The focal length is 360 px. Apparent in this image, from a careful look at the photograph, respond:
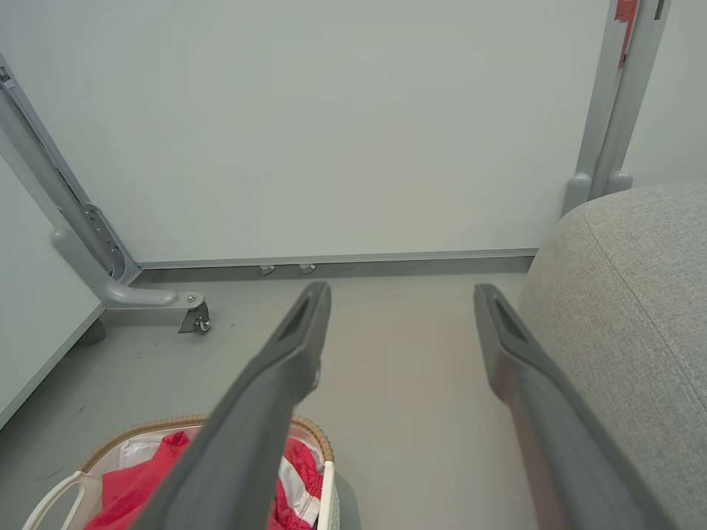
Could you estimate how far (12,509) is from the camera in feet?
1.810

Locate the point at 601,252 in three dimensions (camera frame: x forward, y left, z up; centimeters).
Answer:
(30.3, -22.2, 1.1)

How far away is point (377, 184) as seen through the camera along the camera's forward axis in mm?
663

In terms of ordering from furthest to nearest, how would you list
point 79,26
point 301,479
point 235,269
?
1. point 235,269
2. point 79,26
3. point 301,479

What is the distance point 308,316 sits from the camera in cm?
9.5

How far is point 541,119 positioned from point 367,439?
0.566 metres

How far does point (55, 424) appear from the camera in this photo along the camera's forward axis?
2.178 ft

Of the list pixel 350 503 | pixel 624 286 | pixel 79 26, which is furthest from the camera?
pixel 79 26

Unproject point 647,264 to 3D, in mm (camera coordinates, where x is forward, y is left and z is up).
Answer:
(263, -234, 0)

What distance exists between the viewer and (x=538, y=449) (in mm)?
62

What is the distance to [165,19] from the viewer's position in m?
0.546

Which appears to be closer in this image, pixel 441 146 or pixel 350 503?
pixel 350 503

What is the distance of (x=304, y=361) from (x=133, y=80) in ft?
2.324

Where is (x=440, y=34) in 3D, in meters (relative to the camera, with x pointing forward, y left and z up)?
(0.501, -0.124, 0.330)

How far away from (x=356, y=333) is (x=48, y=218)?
1.911 ft

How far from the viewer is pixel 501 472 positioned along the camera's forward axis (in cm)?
46.3

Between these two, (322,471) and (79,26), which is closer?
(322,471)

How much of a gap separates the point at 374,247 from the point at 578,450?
0.701 m

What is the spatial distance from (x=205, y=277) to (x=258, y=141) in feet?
1.406

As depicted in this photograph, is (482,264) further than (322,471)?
Yes

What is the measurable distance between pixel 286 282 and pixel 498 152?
53.4 centimetres

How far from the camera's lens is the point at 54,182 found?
28.34 inches

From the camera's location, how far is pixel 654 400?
0.209 m
